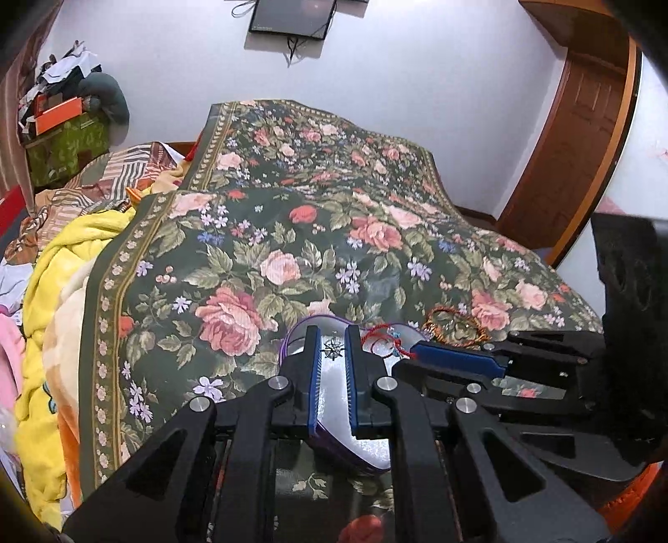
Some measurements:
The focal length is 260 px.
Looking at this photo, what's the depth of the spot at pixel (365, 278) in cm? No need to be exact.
23 centimetres

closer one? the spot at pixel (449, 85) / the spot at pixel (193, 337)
the spot at pixel (193, 337)

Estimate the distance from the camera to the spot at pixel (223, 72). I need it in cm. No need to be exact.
98 centimetres

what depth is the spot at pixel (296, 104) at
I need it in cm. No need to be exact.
69 centimetres

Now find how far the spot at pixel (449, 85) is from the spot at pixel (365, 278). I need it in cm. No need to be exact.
171 centimetres

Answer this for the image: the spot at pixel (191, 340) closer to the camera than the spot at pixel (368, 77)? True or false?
true

